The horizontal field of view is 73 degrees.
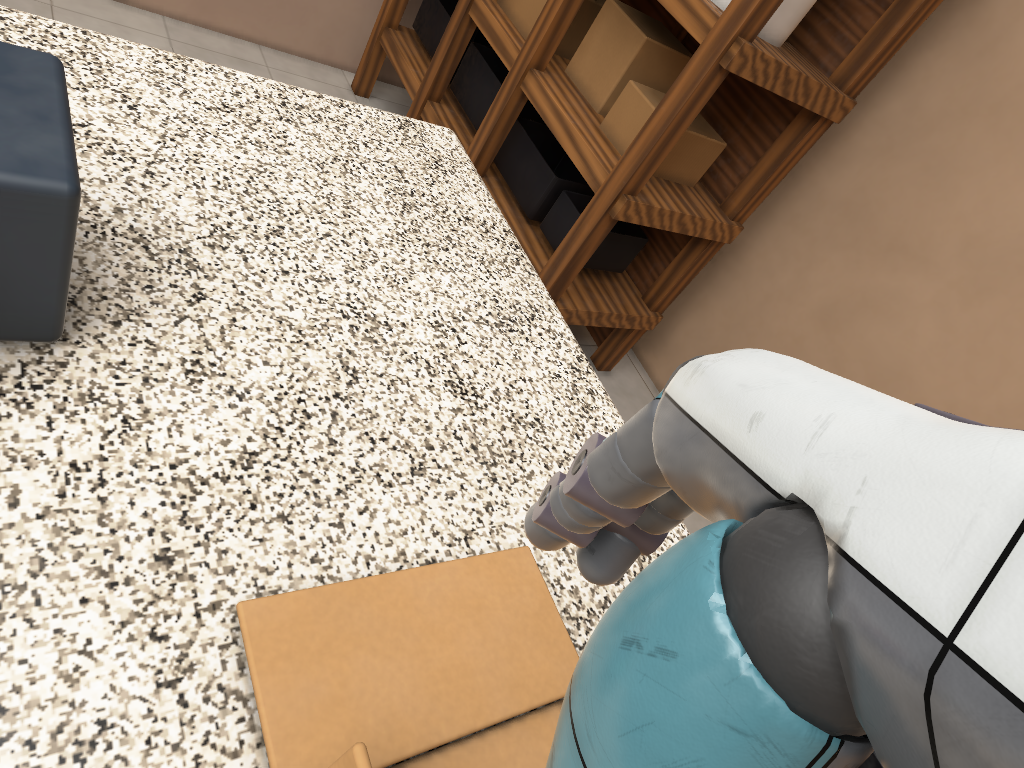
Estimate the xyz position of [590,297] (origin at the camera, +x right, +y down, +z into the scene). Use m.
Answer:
(0.262, -0.289, 2.299)

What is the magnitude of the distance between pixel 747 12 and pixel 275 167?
1.317m

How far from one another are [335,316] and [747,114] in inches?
77.27

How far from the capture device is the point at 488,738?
1.388 ft

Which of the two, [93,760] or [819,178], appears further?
[819,178]

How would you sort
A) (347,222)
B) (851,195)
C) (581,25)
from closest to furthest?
1. (347,222)
2. (851,195)
3. (581,25)

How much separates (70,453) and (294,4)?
305.7 cm

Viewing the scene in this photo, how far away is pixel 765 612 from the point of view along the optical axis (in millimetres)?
87

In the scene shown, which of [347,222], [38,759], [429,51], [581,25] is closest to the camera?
[38,759]

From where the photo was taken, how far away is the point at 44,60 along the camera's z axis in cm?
43.0

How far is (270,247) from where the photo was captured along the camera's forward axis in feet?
2.039

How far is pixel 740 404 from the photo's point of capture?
0.120 metres

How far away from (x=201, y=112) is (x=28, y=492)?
462mm

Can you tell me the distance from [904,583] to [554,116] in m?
2.189

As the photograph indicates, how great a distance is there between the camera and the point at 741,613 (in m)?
0.090

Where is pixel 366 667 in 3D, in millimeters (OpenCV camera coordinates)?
(-86, 168, 408)

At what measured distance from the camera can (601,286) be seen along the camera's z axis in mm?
2388

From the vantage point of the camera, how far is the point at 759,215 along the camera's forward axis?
2431 mm

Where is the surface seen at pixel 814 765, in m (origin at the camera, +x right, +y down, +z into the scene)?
(0.038, 0.048, 0.086)

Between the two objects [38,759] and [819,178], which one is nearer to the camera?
[38,759]

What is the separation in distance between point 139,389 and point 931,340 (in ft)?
6.992

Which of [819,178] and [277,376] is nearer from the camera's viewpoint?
[277,376]

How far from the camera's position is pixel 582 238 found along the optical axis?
6.501 feet
